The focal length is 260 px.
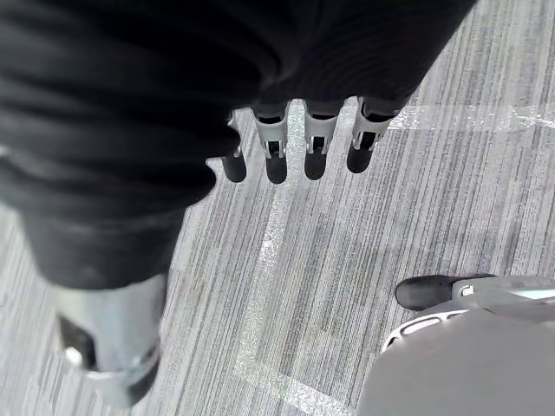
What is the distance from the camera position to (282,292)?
2.002 ft

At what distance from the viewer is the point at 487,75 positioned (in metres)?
0.512

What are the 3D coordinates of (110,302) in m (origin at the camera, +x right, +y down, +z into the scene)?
(-0.039, 0.021, 0.063)

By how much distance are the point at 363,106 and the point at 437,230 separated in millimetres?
493

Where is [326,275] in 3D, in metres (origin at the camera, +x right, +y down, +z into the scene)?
(0.124, 0.127, 0.579)

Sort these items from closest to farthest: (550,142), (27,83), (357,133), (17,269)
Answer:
(27,83) < (357,133) < (550,142) < (17,269)

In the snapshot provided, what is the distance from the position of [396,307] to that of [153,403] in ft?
2.234

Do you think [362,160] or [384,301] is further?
[384,301]

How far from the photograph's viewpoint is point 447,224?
50.6 cm

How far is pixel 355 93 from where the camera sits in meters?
0.084

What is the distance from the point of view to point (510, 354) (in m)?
0.151

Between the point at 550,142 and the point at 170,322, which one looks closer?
the point at 550,142

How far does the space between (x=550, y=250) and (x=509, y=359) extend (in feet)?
1.486

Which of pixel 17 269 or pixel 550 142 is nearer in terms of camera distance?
pixel 550 142

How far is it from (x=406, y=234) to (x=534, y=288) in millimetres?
314

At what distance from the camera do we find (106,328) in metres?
0.065

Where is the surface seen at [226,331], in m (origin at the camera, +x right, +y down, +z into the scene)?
(-0.109, 0.282, 0.649)

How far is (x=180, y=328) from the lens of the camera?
27.57 inches

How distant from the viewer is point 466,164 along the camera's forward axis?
0.507 metres

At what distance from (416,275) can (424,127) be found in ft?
0.997

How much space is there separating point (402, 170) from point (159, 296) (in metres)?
0.581

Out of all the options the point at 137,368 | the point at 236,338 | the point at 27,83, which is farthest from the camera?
the point at 236,338

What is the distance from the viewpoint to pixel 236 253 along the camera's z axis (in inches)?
26.29
